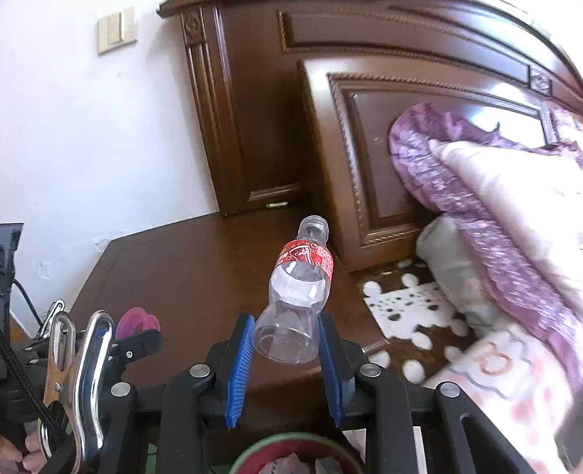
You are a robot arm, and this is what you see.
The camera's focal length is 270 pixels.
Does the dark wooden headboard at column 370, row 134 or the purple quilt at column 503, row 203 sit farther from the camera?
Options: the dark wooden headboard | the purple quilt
the dark wooden headboard
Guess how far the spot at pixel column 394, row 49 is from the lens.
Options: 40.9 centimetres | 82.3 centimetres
40.9 centimetres
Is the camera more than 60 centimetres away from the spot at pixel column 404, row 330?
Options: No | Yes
No
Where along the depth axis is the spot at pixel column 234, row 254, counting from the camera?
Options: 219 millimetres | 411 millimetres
411 millimetres
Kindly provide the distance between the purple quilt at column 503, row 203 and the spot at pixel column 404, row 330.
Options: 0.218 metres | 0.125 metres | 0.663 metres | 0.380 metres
0.218 metres
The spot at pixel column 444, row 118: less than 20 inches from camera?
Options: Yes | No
Yes
